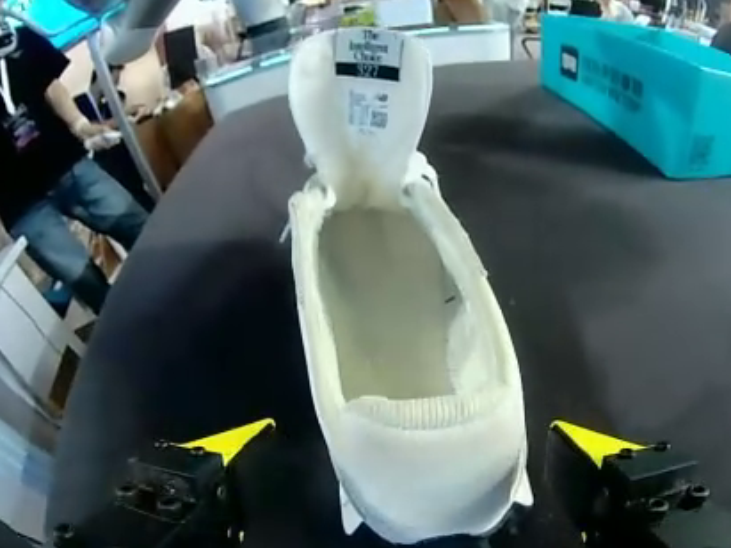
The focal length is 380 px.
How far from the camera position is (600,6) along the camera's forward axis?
9.124ft

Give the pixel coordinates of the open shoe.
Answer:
[397, 337]

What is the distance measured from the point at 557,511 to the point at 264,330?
22.4 centimetres

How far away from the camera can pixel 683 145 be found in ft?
0.898

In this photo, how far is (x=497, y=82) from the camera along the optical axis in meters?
0.596

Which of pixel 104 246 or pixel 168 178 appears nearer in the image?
pixel 104 246

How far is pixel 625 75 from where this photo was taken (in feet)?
1.080

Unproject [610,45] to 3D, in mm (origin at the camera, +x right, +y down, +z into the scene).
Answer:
(299, -301, 335)

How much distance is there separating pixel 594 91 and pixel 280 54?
1.146 meters

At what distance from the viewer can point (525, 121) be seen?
450 mm

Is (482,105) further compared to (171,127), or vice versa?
(171,127)

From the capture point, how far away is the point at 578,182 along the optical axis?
1.070 feet

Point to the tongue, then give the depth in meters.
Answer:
(361, 88), 0.179 meters

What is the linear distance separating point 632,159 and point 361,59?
1.186 feet

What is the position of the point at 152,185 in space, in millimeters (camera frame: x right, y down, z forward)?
(-896, -369, 1349)

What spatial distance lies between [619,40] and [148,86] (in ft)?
13.387

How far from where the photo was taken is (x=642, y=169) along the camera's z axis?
0.325 metres

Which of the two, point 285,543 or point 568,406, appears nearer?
point 285,543

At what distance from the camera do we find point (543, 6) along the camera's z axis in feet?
13.252
